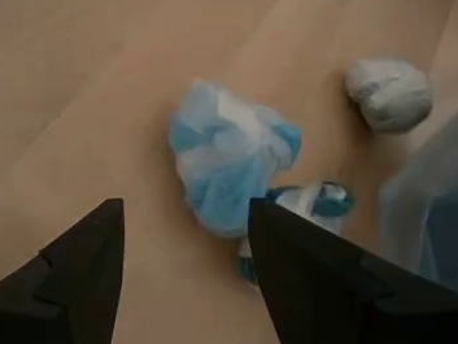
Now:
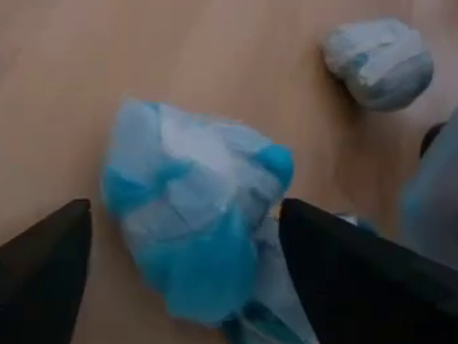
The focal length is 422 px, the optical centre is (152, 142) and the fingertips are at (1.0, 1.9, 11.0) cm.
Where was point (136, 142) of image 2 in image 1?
[200, 104]
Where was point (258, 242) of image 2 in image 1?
[268, 189]
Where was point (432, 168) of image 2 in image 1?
[408, 170]
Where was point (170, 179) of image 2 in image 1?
[217, 132]
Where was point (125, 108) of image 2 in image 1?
[195, 84]
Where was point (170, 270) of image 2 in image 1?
[206, 191]
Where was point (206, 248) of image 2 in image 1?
[233, 178]
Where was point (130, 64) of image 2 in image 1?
[200, 58]
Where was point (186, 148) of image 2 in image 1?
[231, 113]
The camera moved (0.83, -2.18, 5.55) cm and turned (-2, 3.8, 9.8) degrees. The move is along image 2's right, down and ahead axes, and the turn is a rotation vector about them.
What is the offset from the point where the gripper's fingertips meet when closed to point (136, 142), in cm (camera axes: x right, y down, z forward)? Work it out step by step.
Match in image 1: (200, 104)
Lens distortion: small
Without the rotation = (200, 104) rotated by (2, -3.8, -9.8) degrees = (164, 84)
Parallax in y = 84 - 142 = -58 px
Pixels from centre = 84 - 142 = -58 px
Depth = (focal length * move down - pixels from centre * move ahead) / parallax = (422 * (-2.18) - (-58) * 5.55) / (-58) = (-919.96 - (-321.9)) / (-58) = -598.06 / (-58) = 10.3 cm
Right of the camera = (x - centre x) * depth / focal length = (136 - 152) * 10.3 / 422 = -0.4 cm
Down from the camera = (y - centre y) * depth / focal length = (142 - 142) * 10.3 / 422 = 0.0 cm
From the fingertips = (right, down, depth) - fingertips = (-0.4, 0.0, 10.3) - (1.0, 1.9, 11.0) = (-1.4, -1.9, -0.7) cm
Between the fingers? no
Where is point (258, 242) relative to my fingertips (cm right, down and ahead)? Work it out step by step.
Match in image 1: (268, 189)
Lens distortion: small
Without the rotation = (268, 189) rotated by (2, -3.8, -9.8) degrees = (243, 156)
Parallax in y = 156 - 242 = -86 px
Pixels from centre = 156 - 142 = 14 px
Depth = (focal length * move down - pixels from centre * move ahead) / parallax = (422 * (-2.18) - 14 * 5.55) / (-86) = (-919.96 - 77.7) / (-86) = -997.66 / (-86) = 11.6 cm
Right of the camera = (x - centre x) * depth / focal length = (258 - 152) * 11.6 / 422 = 2.9 cm
Down from the camera = (y - centre y) * depth / focal length = (242 - 142) * 11.6 / 422 = 2.7 cm
From the fingertips = (right, down, depth) - fingertips = (2.9, 2.7, 11.6) - (1.0, 1.9, 11.0) = (1.9, 0.8, 0.6) cm
Between the fingers? maybe
